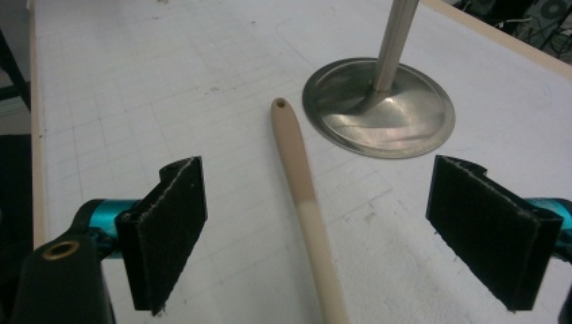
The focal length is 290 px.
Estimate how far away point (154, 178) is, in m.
0.23
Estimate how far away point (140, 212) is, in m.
0.07
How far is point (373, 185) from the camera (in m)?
0.23
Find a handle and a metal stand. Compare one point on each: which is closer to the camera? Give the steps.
Handle: at (289, 138), depth: about 23.8 cm
Metal stand: at (382, 112), depth: about 27.2 cm
Comparison: 23.8 < 27.2
Closer: handle
